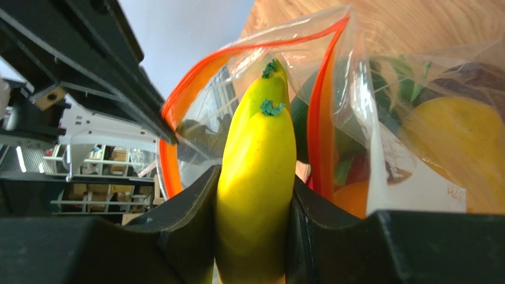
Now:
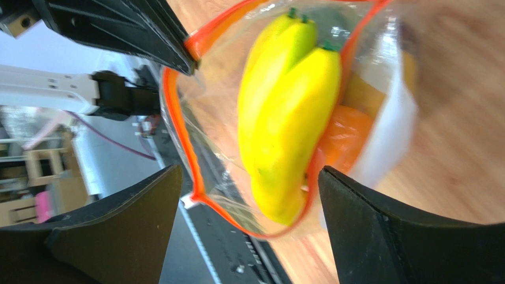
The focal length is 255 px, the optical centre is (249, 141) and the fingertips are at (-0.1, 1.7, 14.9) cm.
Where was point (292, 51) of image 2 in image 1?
[247, 115]
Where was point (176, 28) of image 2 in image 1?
[151, 99]
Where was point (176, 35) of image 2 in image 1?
[152, 106]
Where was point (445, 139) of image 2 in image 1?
out of view
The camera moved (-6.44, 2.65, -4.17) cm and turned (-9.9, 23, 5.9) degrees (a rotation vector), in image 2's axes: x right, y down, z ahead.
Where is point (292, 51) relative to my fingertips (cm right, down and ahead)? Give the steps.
Same point in image 1: (247, 115)
Lens distortion: small
Without the rotation = (247, 115) rotated by (9.9, -23, -5.9) degrees = (131, 70)
Shift in x = 131 - 292 = -161 px
Pixels from centre = 131 - 249 = -118 px
Depth = (focal length × move right - pixels from centre × move ahead) / shift = (255 × (-6.44) - (-118) × (-4.17)) / (-161) = (-1642.2 - 492.06) / (-161) = -2134.26 / (-161) = 13.3 cm
Right of the camera = (x - centre x) × depth / focal length = (292 - 249) × 13.3 / 255 = 2.2 cm
Down from the camera = (y - centre y) × depth / focal length = (51 - 141) × 13.3 / 255 = -4.7 cm
From the fingertips = (right, down, depth) - fingertips = (2.2, -4.7, 13.3) - (-0.1, 1.7, 14.9) = (2.3, -6.4, -1.6) cm
Would closing now pinch that exact spot? no
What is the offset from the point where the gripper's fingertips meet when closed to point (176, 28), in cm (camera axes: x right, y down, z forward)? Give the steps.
Same point in image 1: (151, 99)
Lens distortion: small
Without the rotation = (151, 99) rotated by (9.9, -23, -5.9) degrees = (-16, 51)
Shift in x = -16 - 176 = -192 px
Pixels from centre = -16 - 249 = -265 px
Depth = (focal length × move right - pixels from centre × move ahead) / shift = (255 × (-6.44) - (-265) × (-4.17)) / (-192) = (-1642.2 - 1105.05) / (-192) = -2747.25 / (-192) = 14.3 cm
Right of the camera = (x - centre x) × depth / focal length = (176 - 249) × 14.3 / 255 = -4.1 cm
Down from the camera = (y - centre y) × depth / focal length = (28 - 141) × 14.3 / 255 = -6.3 cm
From the fingertips = (right, down, depth) - fingertips = (-4.1, -6.3, 14.3) - (-0.1, 1.7, 14.9) = (-4.0, -8.0, -0.6) cm
Would closing now pinch that exact spot? no
